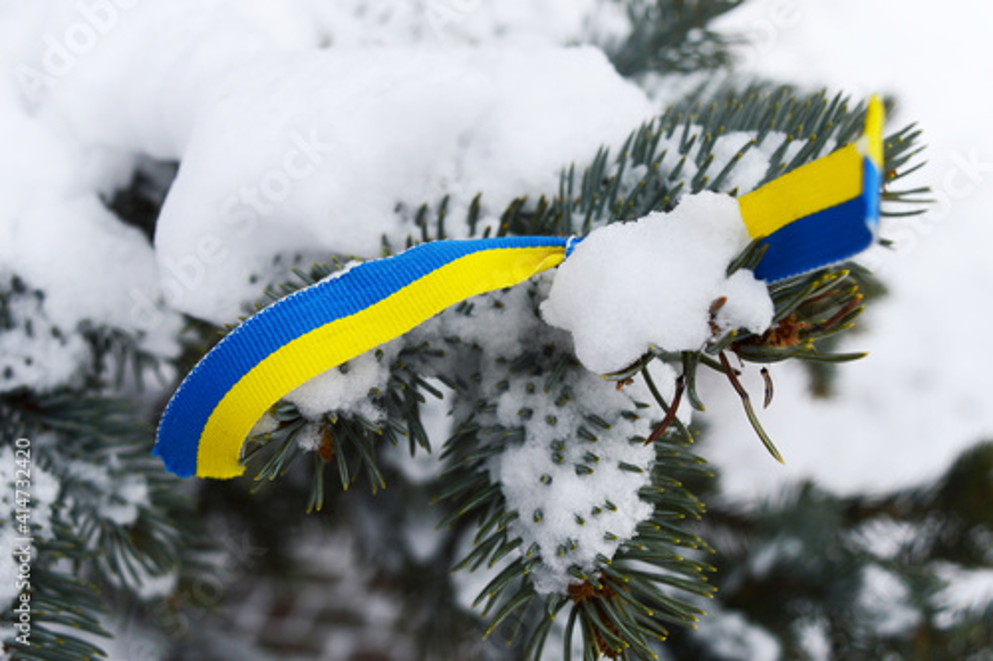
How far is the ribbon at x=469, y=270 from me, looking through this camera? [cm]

Around 24.0 centimeters.

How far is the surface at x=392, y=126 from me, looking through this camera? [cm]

Around 29.3 centimeters.

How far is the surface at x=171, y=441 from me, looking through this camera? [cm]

Around 25.5 centimeters.

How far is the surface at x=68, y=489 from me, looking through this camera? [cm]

Around 31.6 centimeters.

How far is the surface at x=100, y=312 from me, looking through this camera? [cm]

Around 32.0 centimeters.

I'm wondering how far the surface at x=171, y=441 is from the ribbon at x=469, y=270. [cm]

Close to 9.0 centimeters.

